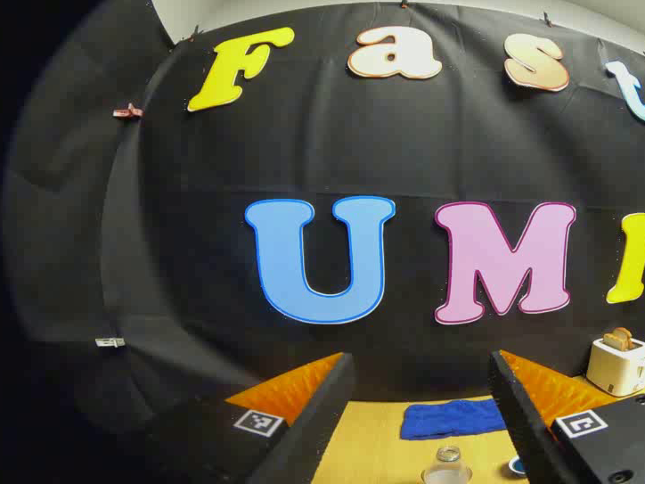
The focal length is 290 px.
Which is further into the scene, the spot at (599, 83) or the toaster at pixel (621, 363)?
the spot at (599, 83)

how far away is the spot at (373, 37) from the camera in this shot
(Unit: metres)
0.584 m

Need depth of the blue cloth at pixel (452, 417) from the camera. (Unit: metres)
0.532 m

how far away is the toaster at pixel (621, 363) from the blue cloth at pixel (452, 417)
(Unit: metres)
0.471 m

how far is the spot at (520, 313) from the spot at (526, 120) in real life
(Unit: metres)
0.533 m

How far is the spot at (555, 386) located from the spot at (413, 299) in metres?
0.524 m

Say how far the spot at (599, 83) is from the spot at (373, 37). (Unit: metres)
0.690 m

